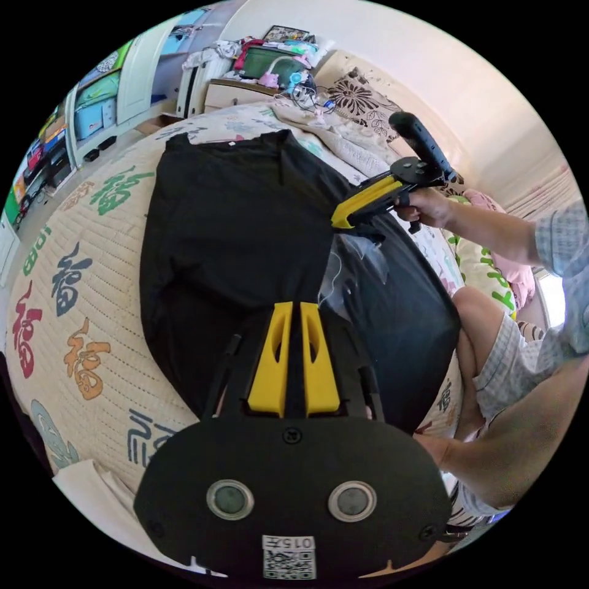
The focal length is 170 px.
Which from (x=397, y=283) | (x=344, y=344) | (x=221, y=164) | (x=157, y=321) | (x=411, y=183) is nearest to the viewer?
(x=344, y=344)

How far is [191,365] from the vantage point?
119mm

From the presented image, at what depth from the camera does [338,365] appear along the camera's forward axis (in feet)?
0.249

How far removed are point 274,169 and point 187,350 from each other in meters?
0.306

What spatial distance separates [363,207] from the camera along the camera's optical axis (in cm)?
17.9

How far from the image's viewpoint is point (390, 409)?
0.191 m

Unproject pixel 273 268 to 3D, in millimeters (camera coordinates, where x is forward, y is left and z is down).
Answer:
(189, 27, -36)

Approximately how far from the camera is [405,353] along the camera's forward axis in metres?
0.231

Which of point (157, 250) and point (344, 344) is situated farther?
point (157, 250)

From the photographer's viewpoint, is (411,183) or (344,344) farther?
(411,183)

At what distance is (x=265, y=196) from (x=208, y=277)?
15.2 cm

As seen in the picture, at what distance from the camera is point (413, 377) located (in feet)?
0.740

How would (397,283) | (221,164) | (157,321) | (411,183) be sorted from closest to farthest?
(157,321), (411,183), (221,164), (397,283)

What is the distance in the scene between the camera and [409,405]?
0.208 m

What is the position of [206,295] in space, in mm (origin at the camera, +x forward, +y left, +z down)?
(146, 84, -5)

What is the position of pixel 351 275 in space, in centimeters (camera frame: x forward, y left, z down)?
(23.2, -7.5, -3.6)

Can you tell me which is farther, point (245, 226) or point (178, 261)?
point (245, 226)

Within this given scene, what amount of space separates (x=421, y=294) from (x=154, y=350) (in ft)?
1.404

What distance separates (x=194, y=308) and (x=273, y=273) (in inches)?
3.53

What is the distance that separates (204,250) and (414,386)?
0.353 meters

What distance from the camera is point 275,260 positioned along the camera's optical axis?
0.633 feet

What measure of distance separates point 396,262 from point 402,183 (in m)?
0.170

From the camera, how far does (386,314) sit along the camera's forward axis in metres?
0.237
